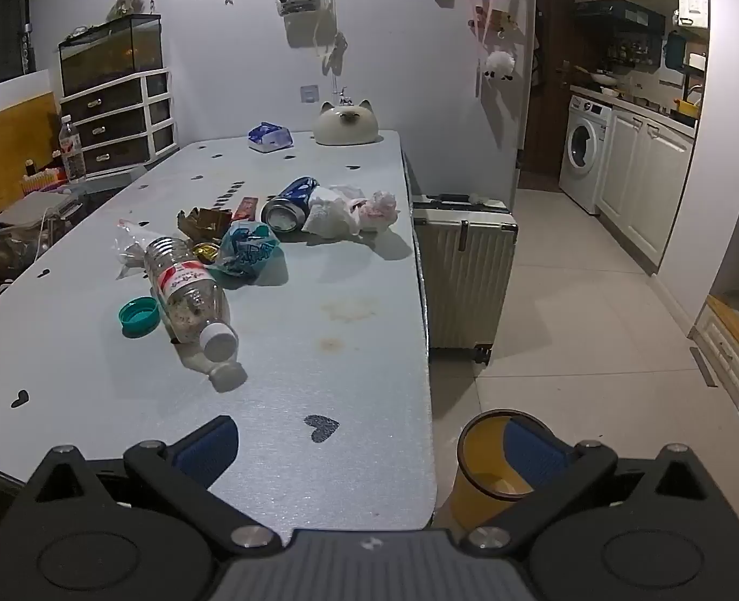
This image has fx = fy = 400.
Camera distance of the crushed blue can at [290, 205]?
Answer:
55.1 cm
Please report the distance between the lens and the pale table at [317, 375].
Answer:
35.0 cm
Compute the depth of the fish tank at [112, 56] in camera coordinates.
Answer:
85.5 cm
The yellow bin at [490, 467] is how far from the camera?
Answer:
99.2 cm
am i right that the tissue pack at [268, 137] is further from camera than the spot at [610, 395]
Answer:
No
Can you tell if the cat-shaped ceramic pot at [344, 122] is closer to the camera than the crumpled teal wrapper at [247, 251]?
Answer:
No
